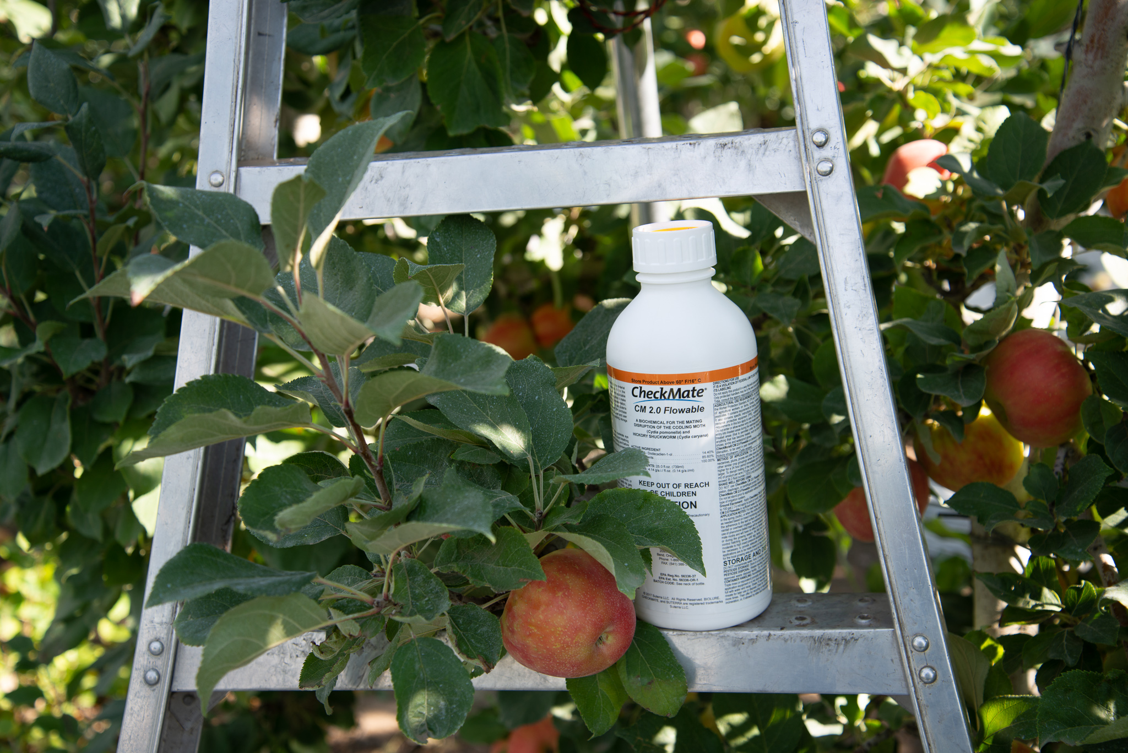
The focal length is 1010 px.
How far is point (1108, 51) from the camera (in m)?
0.742
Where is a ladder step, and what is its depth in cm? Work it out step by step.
Pixel: (708, 656)
Edge pixels: (177, 673), (894, 645)
Span in pixels = sqrt((894 - 177)**2 + (673 - 645)**2) = 718 px
True span ~ 39.9 cm
Depth = focal length * true span / span in pixels = 1010 * 39.9 / 718 = 56.1 cm
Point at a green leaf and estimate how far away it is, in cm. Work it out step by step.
Pixel: (218, 415)
Edge pixels: (119, 464), (308, 405)
Span in pixels = sqrt((308 - 119)**2 + (464 - 405)**2) = 198 px
True span ~ 9.2 cm
Depth = focal length * true span / span in pixels = 1010 * 9.2 / 198 = 46.9 cm
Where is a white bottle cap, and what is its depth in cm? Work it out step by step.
Pixel: (673, 246)
Edge pixels: (634, 249), (715, 243)
Span in pixels = sqrt((715 - 634)**2 + (249 - 243)**2) = 81 px
True span ~ 4.5 cm
Depth = focal length * true span / span in pixels = 1010 * 4.5 / 81 = 56.1 cm
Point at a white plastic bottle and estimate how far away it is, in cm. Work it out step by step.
Pixel: (692, 428)
Edge pixels: (668, 225), (719, 628)
Span in pixels = sqrt((719 - 668)**2 + (628 - 225)**2) = 406 px
True span ~ 22.5 cm
Depth = focal length * true span / span in pixels = 1010 * 22.5 / 406 = 56.0 cm
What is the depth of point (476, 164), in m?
0.567
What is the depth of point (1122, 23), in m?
0.729
